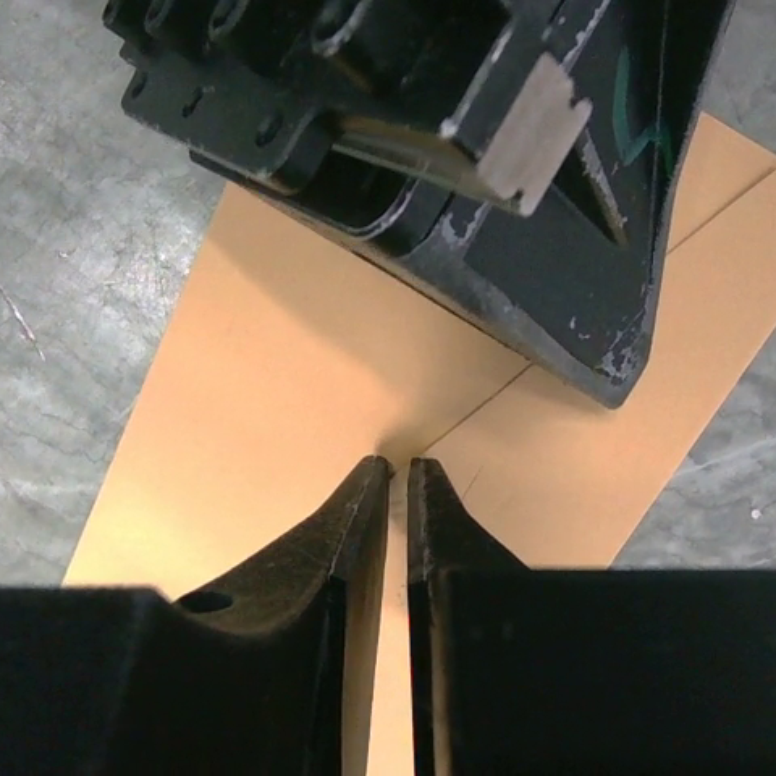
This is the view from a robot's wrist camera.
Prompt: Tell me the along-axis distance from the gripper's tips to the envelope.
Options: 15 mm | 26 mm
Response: 15 mm

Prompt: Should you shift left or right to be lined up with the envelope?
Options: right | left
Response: left

